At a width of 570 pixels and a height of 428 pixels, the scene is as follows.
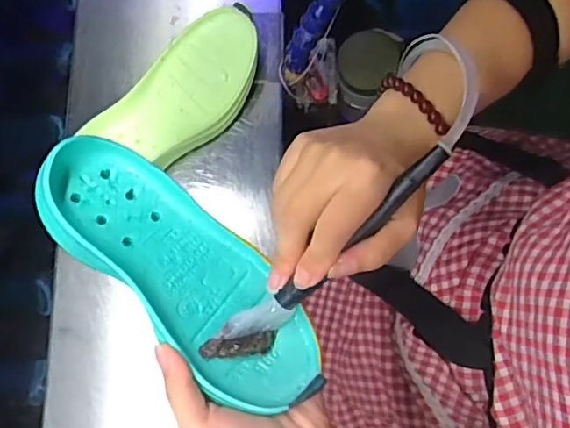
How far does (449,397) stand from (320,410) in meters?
0.175

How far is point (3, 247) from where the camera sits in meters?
0.659

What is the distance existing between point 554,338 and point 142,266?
236mm

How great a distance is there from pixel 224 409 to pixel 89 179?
0.159 m

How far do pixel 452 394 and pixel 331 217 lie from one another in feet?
0.791

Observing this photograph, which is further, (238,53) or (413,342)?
(238,53)

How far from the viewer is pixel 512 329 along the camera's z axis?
35.8 cm

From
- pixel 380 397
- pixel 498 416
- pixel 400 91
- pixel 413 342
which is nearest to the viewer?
pixel 400 91

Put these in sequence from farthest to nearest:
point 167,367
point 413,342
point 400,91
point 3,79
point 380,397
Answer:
point 3,79, point 380,397, point 413,342, point 400,91, point 167,367

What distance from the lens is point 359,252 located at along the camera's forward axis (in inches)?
11.80

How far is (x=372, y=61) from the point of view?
65.3cm

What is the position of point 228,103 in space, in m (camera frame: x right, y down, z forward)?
(-0.061, -0.120, 0.606)

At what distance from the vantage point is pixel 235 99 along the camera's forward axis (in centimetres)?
60.6

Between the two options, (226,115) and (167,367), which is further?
(226,115)

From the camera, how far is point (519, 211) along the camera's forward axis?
45.0cm

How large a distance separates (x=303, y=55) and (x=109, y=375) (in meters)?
0.385

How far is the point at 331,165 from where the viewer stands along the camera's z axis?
11.29 inches

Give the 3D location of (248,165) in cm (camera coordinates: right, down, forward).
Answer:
(-3.9, -5.3, 60.9)

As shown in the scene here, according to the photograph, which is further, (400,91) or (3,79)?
(3,79)

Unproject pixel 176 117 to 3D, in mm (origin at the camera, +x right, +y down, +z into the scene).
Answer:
(-117, -104, 608)

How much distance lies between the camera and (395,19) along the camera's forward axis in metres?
1.339

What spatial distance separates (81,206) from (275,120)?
12.75 inches

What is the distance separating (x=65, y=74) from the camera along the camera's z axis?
27.10 inches
